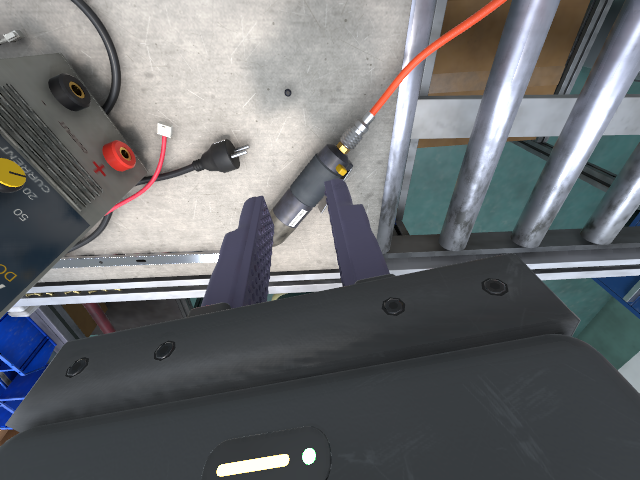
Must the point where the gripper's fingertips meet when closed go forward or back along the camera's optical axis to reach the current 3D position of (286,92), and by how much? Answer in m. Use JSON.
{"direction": "forward", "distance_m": 0.162}

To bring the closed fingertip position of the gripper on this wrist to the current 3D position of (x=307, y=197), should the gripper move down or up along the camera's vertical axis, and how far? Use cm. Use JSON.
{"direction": "up", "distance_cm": 3.4}

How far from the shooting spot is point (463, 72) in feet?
2.590

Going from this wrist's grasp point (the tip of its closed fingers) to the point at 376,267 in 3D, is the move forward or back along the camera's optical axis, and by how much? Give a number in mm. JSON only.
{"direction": "back", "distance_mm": 64}

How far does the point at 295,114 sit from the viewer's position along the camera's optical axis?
338mm

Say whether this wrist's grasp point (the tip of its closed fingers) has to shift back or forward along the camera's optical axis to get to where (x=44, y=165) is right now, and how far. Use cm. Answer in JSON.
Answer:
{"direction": "forward", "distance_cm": 7.8}

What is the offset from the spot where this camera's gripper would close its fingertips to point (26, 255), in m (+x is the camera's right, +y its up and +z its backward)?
(-0.191, -0.029, -0.047)

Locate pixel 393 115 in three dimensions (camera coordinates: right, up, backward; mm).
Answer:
(89, 150, -347)

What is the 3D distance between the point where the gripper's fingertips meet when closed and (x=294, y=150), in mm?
233

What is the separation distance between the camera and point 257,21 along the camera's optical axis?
285 millimetres

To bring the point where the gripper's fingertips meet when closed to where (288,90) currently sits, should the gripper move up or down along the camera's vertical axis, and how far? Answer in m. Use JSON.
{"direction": "up", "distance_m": 0.144}

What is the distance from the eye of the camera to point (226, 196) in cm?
39.4

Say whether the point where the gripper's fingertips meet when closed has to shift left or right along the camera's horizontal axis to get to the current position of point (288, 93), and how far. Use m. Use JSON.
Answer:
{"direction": "left", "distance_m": 0.023}

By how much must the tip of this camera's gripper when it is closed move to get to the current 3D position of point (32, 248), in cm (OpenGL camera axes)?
(-19.1, -2.5, -5.2)

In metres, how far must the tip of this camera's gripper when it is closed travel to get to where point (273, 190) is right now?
0.253

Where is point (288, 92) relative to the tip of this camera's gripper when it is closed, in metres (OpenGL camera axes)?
(-0.023, 0.142, -0.162)

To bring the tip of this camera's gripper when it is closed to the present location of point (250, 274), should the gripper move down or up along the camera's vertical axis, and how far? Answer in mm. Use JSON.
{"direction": "down", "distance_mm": 31}
